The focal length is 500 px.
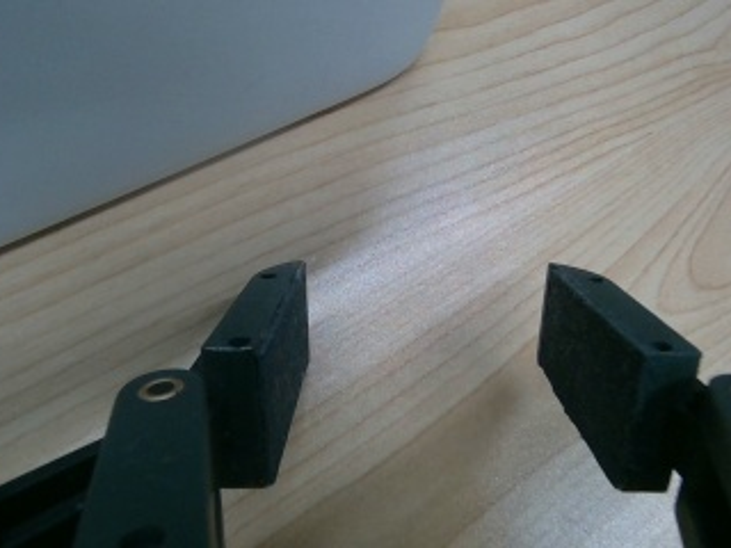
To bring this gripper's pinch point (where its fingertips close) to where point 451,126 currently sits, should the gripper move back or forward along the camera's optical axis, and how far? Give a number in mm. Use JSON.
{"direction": "forward", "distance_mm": 35}

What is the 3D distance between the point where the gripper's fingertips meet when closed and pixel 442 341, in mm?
10

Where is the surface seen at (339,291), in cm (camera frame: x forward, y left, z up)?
(11.8, 0.6, -0.4)

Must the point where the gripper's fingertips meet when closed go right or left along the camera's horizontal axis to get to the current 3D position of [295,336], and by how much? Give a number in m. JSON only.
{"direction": "left", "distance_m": 0.024}

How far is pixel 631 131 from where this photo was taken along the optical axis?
0.520ft

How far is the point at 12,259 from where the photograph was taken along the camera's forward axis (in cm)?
11.0

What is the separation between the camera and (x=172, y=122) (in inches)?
4.22

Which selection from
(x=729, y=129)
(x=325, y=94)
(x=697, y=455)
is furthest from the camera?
(x=729, y=129)

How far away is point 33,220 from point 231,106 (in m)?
0.049

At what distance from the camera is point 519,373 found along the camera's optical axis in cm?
11.4

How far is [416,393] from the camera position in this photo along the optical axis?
0.108 metres

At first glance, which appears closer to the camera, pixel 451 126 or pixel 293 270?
pixel 293 270

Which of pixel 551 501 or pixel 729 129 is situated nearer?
pixel 551 501

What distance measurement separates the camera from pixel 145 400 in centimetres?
6.4

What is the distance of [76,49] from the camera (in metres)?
0.081

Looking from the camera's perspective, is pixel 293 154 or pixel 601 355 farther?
pixel 293 154

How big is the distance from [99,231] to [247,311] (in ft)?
0.198

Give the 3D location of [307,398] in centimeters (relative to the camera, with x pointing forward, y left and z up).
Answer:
(10.5, 1.2, -2.6)

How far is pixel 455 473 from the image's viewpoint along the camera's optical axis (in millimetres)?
102

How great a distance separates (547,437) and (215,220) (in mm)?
92

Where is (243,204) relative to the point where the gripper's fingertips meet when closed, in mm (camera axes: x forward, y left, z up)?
(12, 43, 25)

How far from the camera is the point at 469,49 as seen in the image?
0.166m

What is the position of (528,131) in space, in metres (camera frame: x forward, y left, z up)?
(0.151, -0.050, 0.044)

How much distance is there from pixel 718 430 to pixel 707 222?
0.109 metres

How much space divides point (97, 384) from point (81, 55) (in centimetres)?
6.1

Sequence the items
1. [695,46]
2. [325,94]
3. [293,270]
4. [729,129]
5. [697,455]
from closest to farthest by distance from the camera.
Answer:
1. [697,455]
2. [293,270]
3. [325,94]
4. [729,129]
5. [695,46]
